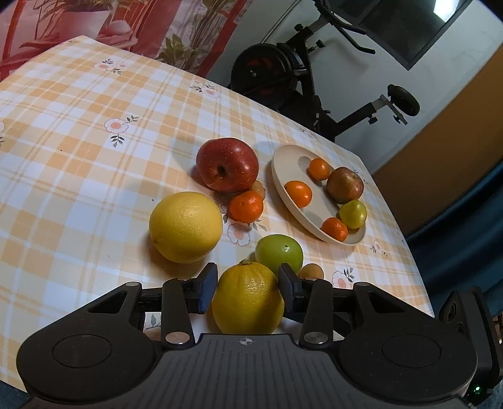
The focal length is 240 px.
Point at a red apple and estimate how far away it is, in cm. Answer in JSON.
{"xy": [226, 162], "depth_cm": 22.9}
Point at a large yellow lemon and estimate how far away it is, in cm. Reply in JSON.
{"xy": [185, 220], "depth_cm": 16.0}
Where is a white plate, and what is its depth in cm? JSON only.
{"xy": [290, 159], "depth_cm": 37.9}
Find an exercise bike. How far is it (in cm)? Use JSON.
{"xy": [266, 74], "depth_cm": 124.0}
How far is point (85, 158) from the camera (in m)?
0.193
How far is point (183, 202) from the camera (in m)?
0.166
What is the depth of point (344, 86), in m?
1.255
